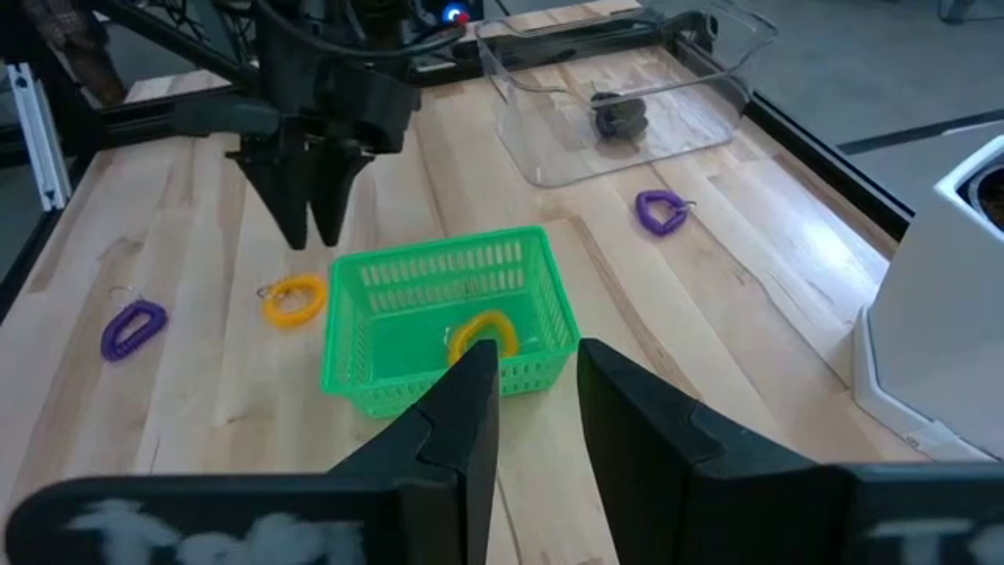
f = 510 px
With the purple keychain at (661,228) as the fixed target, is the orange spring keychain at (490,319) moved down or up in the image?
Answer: up
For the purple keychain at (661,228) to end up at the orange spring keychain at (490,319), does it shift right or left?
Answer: left
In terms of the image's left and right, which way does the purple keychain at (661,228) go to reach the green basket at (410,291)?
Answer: left
